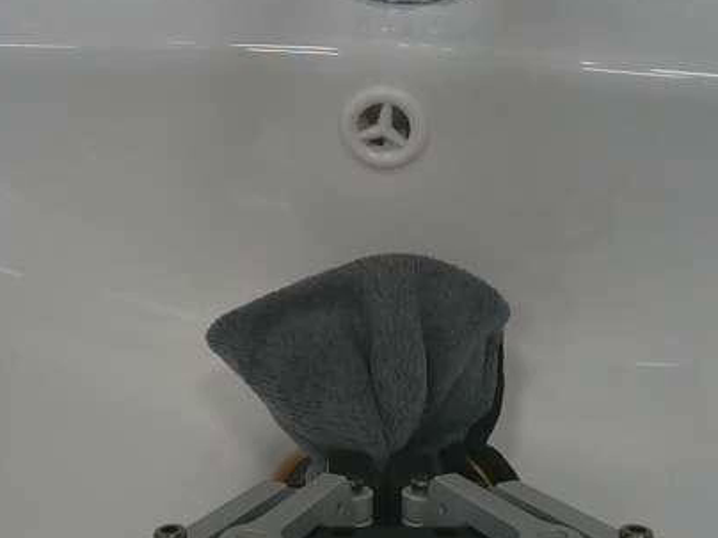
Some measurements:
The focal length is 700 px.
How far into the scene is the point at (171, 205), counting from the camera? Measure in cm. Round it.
25 cm.
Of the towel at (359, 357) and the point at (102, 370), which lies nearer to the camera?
The towel at (359, 357).
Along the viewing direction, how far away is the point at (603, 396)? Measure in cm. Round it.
24 cm.
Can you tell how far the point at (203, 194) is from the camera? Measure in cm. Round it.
24 cm.
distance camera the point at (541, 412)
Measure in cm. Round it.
24 cm.
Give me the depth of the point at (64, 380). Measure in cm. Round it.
26 cm.
